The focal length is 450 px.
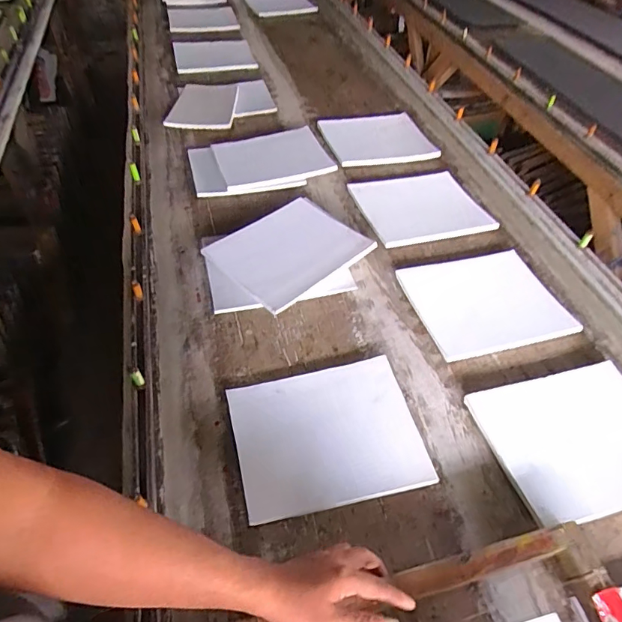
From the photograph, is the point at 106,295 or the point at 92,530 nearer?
the point at 92,530

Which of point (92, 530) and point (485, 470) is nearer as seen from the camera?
point (92, 530)

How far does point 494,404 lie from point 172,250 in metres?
0.678

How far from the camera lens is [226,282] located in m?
0.827

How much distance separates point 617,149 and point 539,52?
0.438 metres

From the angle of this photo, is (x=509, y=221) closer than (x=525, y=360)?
No

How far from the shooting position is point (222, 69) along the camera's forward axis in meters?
1.435

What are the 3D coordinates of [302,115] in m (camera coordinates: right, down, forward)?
(-0.024, -0.552, 1.282)

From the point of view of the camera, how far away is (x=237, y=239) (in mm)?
897

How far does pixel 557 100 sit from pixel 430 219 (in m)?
0.701

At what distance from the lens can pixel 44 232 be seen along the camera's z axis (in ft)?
5.284

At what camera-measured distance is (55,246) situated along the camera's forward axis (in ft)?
5.327

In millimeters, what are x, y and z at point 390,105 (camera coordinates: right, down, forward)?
(234, -609, 1342)

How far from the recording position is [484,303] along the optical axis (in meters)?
0.858

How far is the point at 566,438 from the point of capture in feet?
2.198

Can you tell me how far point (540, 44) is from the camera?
1.437 metres

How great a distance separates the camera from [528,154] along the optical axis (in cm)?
178.6

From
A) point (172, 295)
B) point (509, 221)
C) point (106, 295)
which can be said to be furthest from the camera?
point (106, 295)

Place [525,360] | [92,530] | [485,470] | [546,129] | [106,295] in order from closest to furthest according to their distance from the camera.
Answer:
[92,530]
[485,470]
[525,360]
[546,129]
[106,295]

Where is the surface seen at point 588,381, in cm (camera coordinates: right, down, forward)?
(45.1, 11.4, 73.6)

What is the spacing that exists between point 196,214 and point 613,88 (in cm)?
114.7

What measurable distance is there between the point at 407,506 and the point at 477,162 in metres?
0.875

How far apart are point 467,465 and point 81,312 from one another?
1428 millimetres
